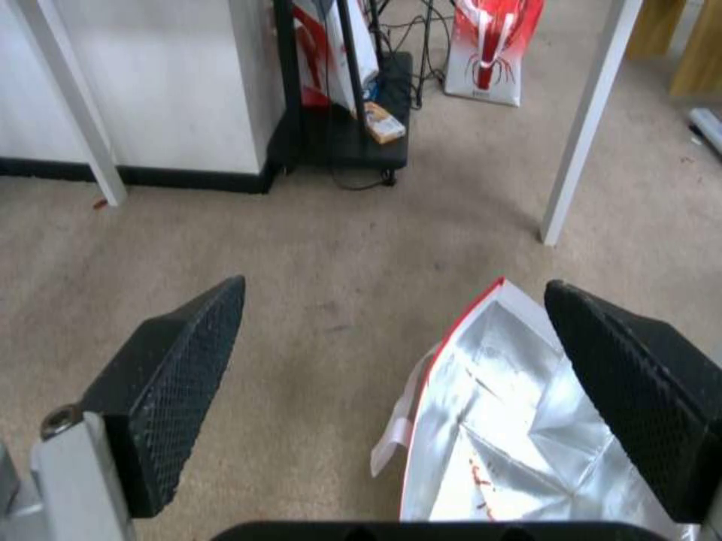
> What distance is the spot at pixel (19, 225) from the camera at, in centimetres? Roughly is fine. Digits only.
101
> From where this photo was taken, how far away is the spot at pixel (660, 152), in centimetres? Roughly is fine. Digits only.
121
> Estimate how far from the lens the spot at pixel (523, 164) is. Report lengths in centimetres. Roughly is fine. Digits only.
118
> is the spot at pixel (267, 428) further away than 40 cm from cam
yes
